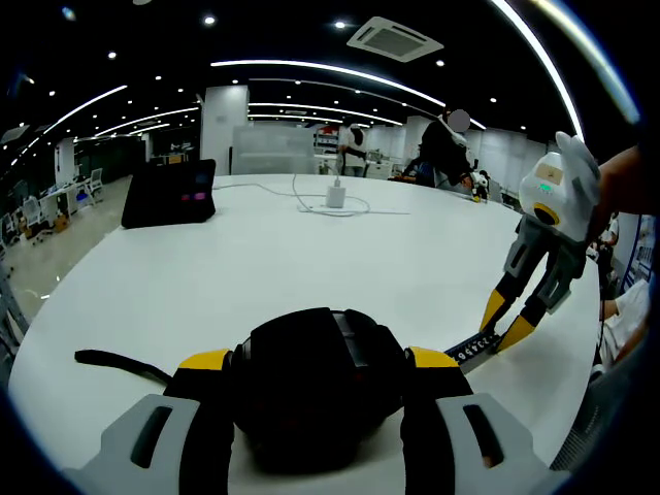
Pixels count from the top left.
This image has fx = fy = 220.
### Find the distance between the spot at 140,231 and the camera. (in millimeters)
About 342 mm

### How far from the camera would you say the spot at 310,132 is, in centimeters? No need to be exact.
About 112 cm

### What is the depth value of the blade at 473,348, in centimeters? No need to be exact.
About 15 cm

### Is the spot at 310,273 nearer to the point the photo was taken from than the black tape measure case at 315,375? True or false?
False

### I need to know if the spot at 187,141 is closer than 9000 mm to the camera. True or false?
True

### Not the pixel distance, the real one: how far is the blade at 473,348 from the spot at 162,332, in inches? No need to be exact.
About 11 in

